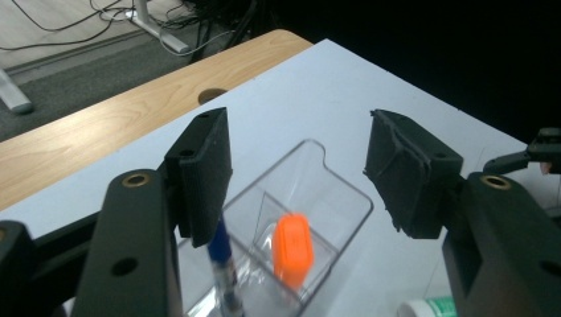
Ranking the spot at [221, 237] and the spot at [40, 36] by distance from the camera, which comes out farther?

spot at [40, 36]

Estimate the distance between the camera and the spot at [24, 128]. I need it in mm.

1049

Tell me if the spot at [533, 95] is farther away than the spot at [359, 21]. Yes or no?

no

What distance separates the spot at [139, 37] from the camera in mm?

1568

The spot at [253, 25] is how far from the camera in mm?

1406

